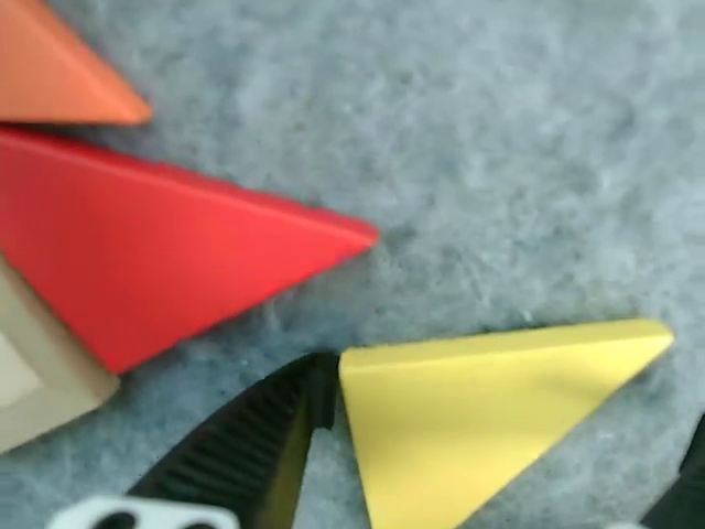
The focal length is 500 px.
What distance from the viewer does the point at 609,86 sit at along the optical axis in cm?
8.9

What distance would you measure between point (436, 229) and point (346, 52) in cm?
3.8

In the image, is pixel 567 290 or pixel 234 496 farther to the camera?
pixel 567 290

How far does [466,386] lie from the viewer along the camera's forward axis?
0.106m

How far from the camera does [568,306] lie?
10.6 centimetres

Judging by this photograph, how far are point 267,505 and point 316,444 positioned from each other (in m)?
0.046

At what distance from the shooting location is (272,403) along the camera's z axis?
99 mm

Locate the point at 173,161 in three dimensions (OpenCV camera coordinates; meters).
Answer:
(-0.039, -0.021, 0.101)

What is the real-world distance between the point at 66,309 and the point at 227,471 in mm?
53

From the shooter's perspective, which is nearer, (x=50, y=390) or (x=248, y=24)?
(x=248, y=24)

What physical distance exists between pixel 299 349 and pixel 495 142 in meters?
0.062

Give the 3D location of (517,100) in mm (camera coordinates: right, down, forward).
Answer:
(28, -30, 92)

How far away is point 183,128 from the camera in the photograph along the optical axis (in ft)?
0.323

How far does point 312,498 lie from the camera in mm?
133

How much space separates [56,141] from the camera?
3.85 inches

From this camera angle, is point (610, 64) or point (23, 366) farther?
point (23, 366)

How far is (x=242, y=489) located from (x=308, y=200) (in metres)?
0.055

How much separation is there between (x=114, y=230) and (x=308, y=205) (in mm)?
39

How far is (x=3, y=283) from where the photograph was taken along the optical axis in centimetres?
10.6

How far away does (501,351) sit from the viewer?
103 mm

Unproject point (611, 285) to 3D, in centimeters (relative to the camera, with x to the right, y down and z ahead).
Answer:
(5.1, 0.4, 10.3)
